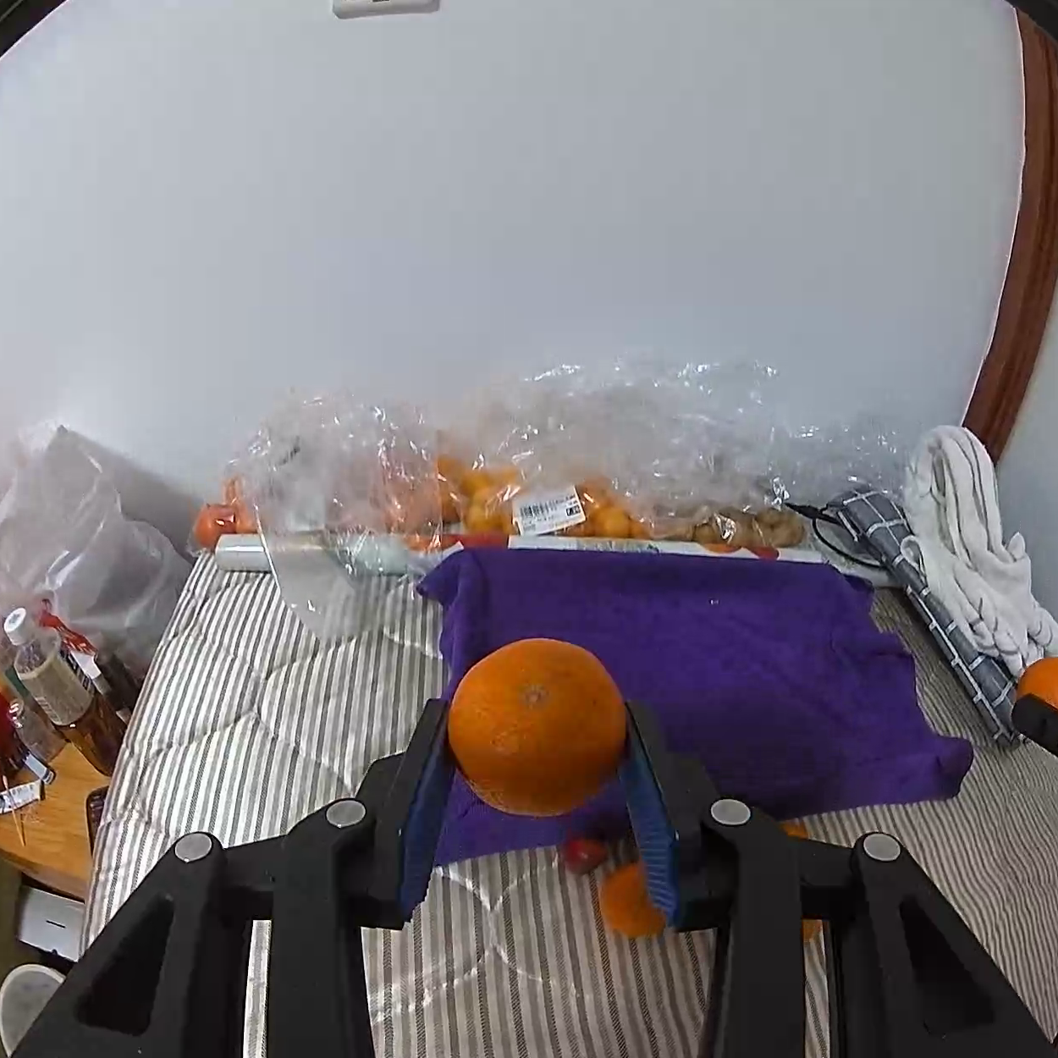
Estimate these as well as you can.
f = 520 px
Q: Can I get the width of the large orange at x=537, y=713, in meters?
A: 0.037 m
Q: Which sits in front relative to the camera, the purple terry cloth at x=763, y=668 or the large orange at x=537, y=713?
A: The large orange
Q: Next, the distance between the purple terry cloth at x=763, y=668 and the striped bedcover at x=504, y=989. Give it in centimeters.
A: 28.5 cm
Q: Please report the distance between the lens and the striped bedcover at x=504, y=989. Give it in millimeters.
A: 198 mm
